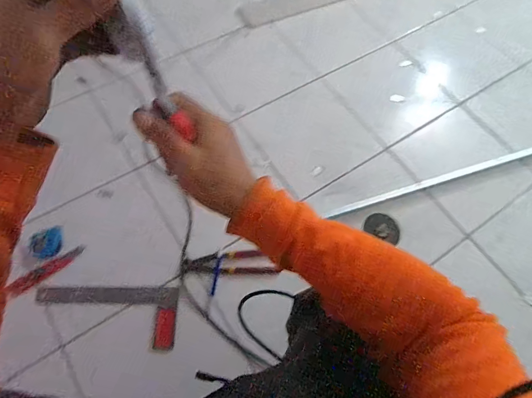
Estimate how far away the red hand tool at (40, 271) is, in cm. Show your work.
Opposite edges: (6, 292), (85, 247)
Real span across the view ≈ 19.8 cm
Apparent span = sqrt((85 - 6)^2 + (292 - 247)^2) = 91 px
Focal length ≈ 340 px
Depth = focal length * real span / apparent span = 340 * 19.8 / 91 = 74.0 cm
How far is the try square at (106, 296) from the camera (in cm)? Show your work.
Opposite edges: (35, 301), (176, 312)
Real span across the view ≈ 29.8 cm
Apparent span = sqrt((176 - 35)^2 + (312 - 301)^2) = 141 px
Depth = focal length * real span / apparent span = 340 * 29.8 / 141 = 71.9 cm
